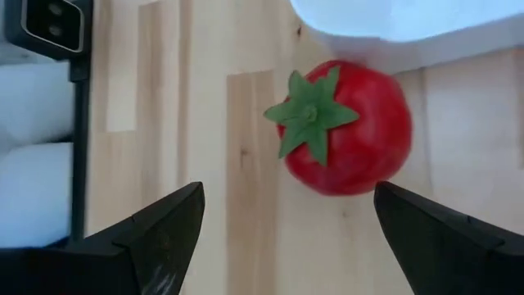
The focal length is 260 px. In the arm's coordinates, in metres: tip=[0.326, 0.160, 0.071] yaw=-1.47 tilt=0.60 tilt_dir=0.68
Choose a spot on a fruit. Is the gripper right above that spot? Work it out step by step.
Fruit: at (343, 127)
Going straight down, the gripper lands at: (302, 191)
Gap right in the picture ≈ 0.022 m
Gap up in the picture ≈ 0.027 m
Picture right, in the arm's axes = (cos(yaw), sin(yaw)) = (cos(-1.47), sin(-1.47)) = (0.101, -0.995)
Picture up, in the arm's axes = (-sin(yaw), cos(yaw)) = (0.995, 0.101)
Move = gap right × picture right + gap up × picture up = 0.022 × (0.101, -0.995) + 0.027 × (0.995, 0.101) = (0.029, -0.019) m
Target = tip + move = (0.326, 0.160) + (0.029, -0.019) = (0.355, 0.141) m
Distance to move = √(0.029² + (-0.019)²) = 0.035 m
Lined up (within 0.02 m)? 0.035 ≥ 0.02, so no
